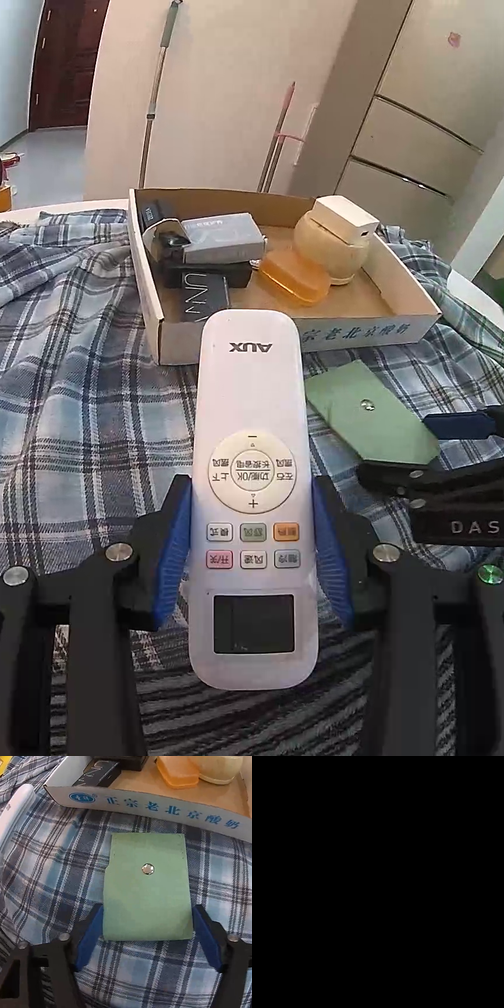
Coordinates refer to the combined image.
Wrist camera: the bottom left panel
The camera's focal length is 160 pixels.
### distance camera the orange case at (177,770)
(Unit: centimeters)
15.3 cm

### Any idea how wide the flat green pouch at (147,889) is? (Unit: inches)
2.8 in

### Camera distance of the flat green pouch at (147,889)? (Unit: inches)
5.0 in

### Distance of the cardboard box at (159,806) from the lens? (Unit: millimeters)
127 mm

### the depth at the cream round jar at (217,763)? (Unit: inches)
5.3 in

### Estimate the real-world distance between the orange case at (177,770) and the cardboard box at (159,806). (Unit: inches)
2.7 in

